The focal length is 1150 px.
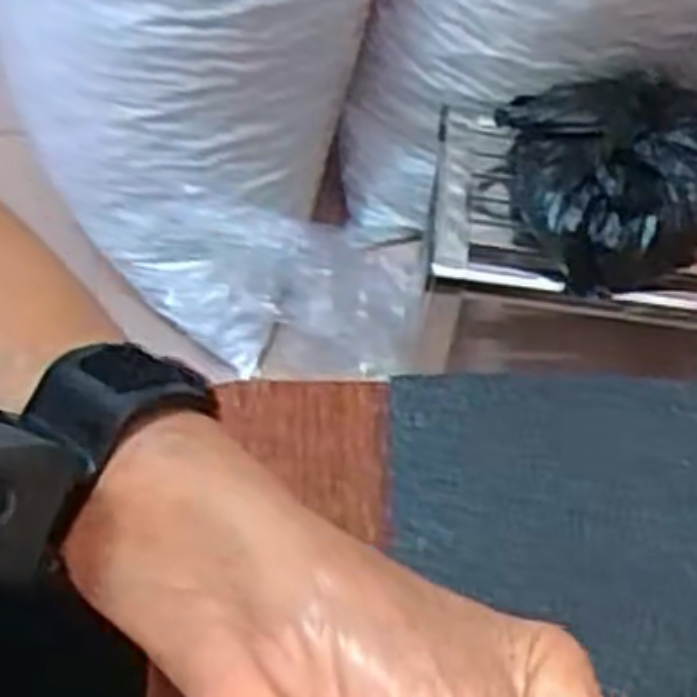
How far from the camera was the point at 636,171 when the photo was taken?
0.823 meters

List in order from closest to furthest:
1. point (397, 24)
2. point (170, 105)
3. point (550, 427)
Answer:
point (550, 427) < point (170, 105) < point (397, 24)

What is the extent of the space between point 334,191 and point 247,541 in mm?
912

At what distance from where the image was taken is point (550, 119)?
890mm

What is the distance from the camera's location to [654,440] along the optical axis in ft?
1.336

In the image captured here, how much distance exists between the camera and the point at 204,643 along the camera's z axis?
0.869ft

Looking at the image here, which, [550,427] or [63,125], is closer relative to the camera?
[550,427]

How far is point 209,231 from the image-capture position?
3.134 feet

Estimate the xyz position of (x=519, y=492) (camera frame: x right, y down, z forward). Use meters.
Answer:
(0.059, 0.050, 0.396)

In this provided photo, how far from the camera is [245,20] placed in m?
0.861

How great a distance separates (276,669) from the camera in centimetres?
25.2

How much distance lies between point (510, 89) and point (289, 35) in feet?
0.664

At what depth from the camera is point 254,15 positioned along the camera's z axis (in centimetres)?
86.1

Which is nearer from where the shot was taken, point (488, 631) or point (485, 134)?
point (488, 631)

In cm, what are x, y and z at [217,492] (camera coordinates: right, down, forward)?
(-3.2, 3.5, 27.8)

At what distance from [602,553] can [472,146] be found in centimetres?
67.5

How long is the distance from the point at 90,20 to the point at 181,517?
26.15 inches

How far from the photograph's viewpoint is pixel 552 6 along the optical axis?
0.884 metres

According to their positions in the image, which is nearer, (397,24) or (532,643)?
(532,643)

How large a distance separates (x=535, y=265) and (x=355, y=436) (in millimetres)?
488

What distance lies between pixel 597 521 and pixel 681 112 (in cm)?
57.7

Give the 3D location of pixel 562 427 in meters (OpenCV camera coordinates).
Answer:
(0.077, 0.028, 0.407)

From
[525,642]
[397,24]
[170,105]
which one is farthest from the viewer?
[397,24]
